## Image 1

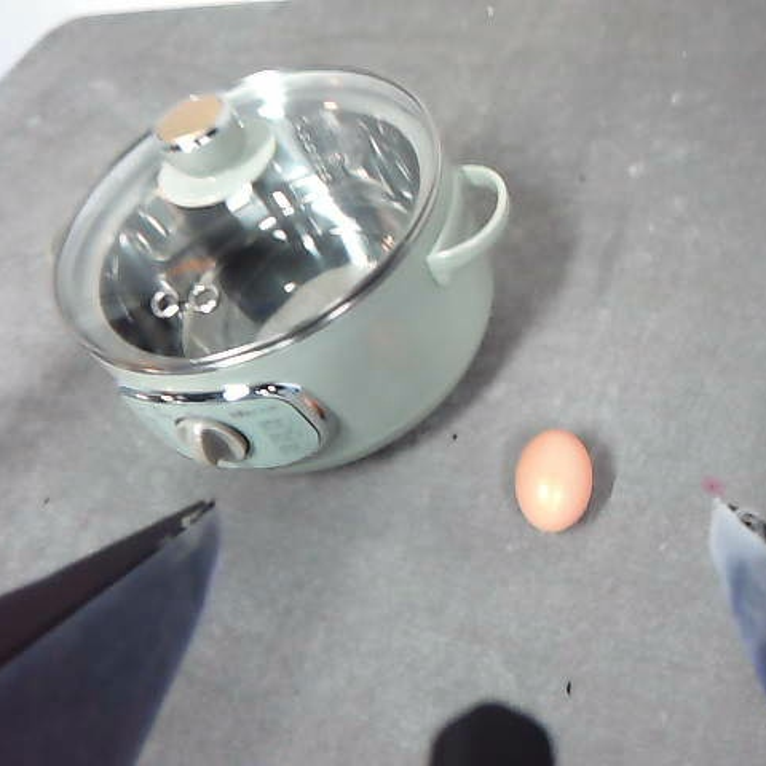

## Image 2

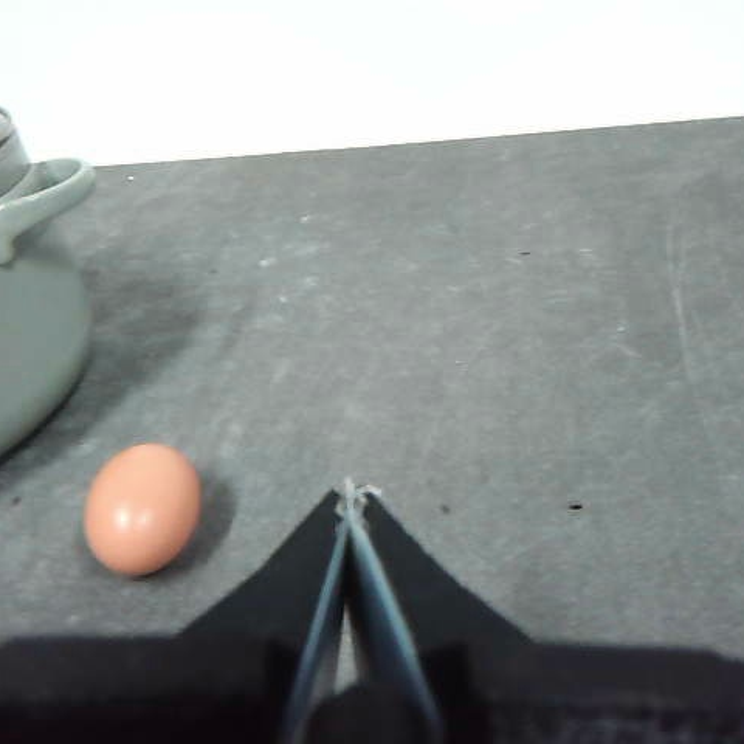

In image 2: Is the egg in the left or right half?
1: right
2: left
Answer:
2
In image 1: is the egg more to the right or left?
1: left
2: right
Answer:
2
